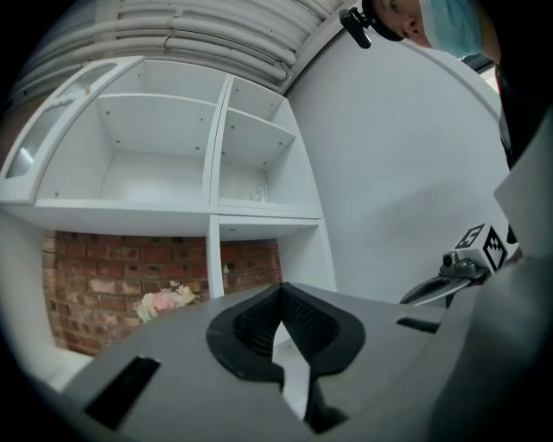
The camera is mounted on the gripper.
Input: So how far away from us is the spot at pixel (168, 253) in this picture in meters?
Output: about 0.375 m
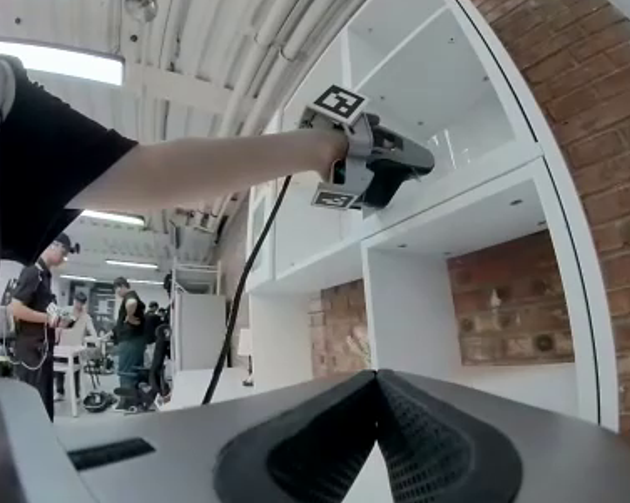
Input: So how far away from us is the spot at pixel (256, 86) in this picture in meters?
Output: about 1.870 m
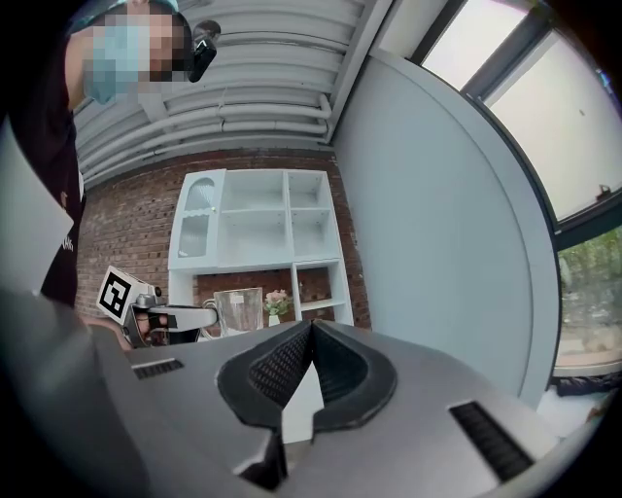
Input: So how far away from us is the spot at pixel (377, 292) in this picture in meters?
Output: about 1.033 m
